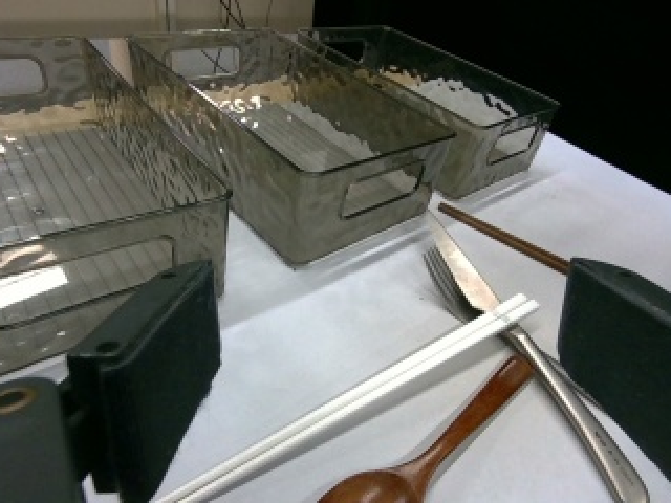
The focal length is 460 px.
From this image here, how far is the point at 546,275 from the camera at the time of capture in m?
0.359

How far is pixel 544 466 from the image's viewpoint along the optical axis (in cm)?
23.1

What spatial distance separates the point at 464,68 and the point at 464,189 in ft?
0.631

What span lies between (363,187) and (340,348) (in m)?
0.183

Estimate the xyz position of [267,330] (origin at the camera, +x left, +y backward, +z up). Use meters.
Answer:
(0.040, -0.271, -0.047)

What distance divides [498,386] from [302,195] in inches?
6.34

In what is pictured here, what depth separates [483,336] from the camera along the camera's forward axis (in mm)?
275

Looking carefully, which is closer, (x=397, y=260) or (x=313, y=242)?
(x=313, y=242)

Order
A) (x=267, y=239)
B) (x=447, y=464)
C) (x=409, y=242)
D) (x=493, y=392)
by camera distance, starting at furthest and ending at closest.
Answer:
(x=409, y=242) → (x=267, y=239) → (x=493, y=392) → (x=447, y=464)

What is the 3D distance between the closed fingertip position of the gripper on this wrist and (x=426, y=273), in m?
0.230

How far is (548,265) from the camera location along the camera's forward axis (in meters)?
0.369

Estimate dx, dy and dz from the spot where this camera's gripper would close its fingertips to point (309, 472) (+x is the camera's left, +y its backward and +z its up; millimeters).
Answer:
(27, -99, -96)

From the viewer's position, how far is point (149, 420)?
68mm

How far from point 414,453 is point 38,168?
1.105 feet

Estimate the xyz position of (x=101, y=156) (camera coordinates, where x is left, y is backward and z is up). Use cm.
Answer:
(19.2, -37.8, 7.8)

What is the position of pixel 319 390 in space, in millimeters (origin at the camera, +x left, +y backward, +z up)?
(8, -246, -75)

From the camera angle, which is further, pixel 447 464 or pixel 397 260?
pixel 397 260

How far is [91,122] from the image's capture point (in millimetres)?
414

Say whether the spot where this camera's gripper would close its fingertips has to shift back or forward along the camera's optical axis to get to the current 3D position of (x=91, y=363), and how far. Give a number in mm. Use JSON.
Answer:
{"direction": "back", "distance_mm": 51}

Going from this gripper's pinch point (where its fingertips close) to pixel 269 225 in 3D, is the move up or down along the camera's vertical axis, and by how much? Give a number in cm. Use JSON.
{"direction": "up", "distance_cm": 2.5}

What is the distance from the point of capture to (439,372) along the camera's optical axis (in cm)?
26.8

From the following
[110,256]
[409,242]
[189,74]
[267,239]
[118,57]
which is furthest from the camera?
[189,74]

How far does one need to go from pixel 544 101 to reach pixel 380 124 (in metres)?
0.194

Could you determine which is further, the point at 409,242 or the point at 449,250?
the point at 409,242

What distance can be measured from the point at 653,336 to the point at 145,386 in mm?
81

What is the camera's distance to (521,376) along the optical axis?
0.878 feet

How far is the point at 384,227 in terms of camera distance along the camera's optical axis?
36.1cm
